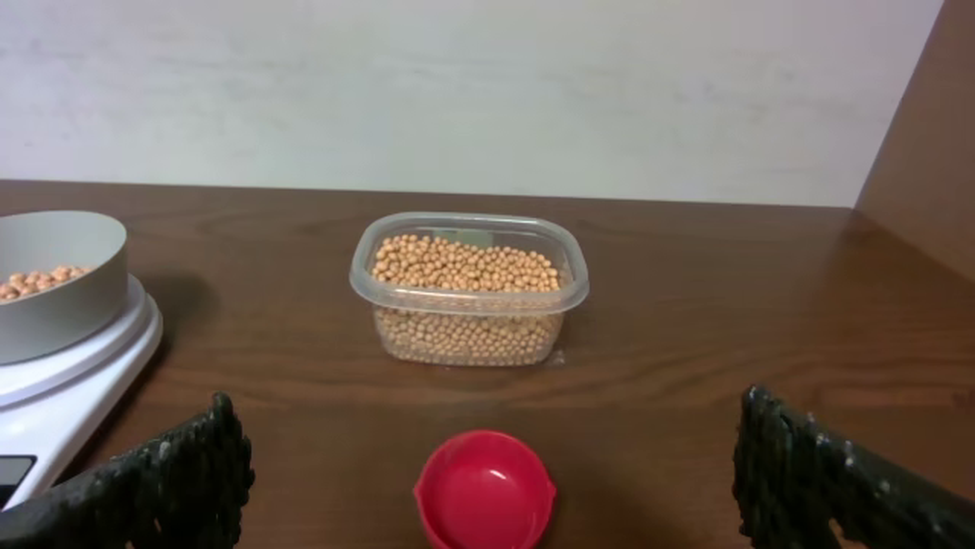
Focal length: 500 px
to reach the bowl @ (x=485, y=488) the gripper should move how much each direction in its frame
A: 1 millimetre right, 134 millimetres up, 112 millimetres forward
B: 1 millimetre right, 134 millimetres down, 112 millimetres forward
B
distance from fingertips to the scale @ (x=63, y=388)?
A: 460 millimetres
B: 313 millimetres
B
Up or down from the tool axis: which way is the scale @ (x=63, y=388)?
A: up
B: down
B
